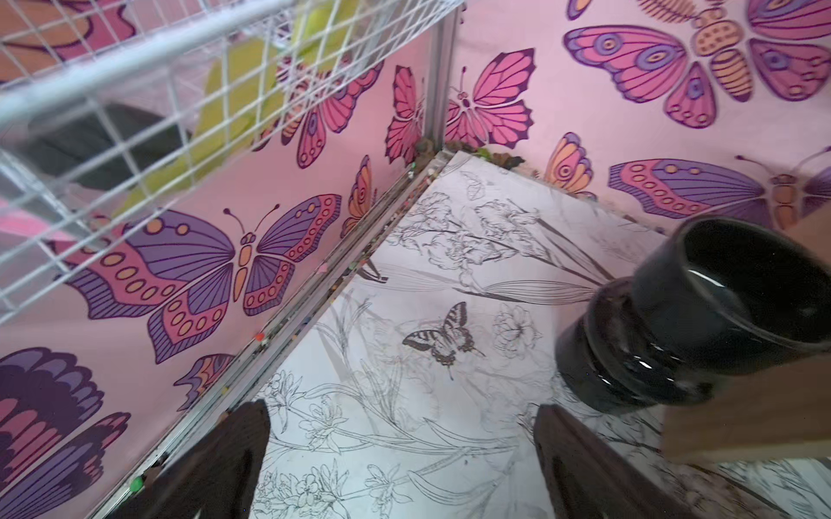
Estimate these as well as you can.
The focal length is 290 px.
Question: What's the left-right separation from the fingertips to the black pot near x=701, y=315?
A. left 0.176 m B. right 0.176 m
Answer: B

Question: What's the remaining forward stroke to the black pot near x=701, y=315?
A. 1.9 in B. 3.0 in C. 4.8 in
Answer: B

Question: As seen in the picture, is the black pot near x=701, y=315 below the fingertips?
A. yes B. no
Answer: B

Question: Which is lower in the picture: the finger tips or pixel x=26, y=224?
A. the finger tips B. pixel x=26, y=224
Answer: A

